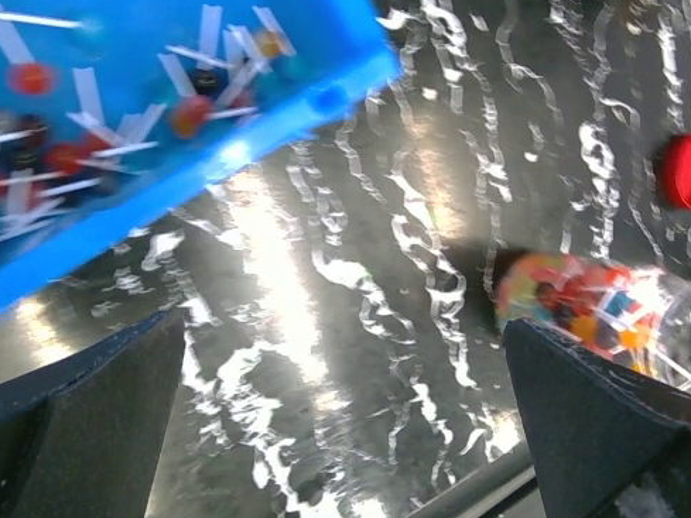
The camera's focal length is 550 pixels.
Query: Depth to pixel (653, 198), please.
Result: about 43.3 cm
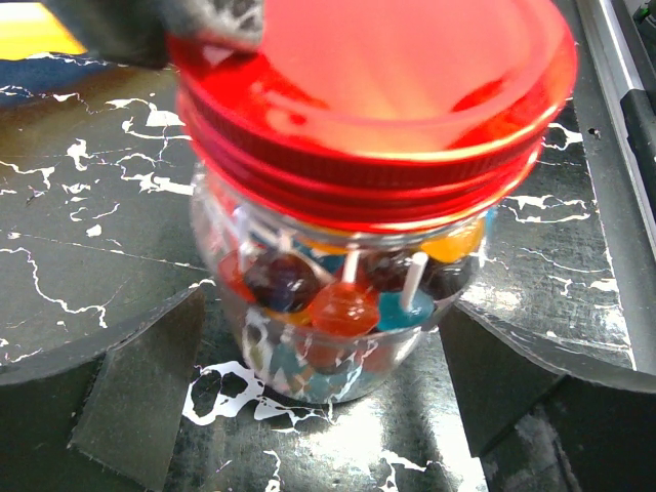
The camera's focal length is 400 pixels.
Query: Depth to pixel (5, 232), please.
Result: about 18.7 cm
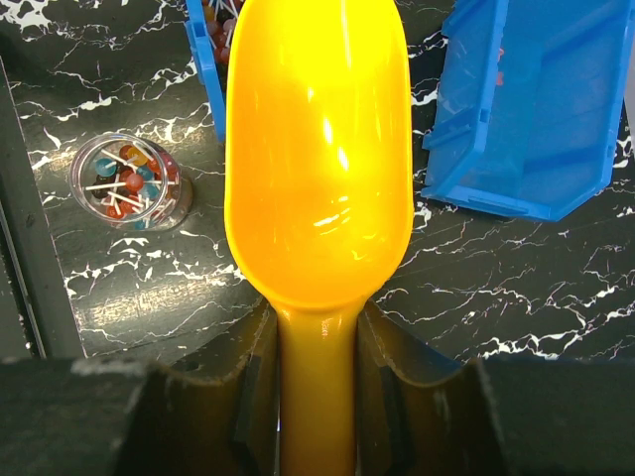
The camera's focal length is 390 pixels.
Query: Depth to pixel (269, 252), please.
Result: about 11.8 cm
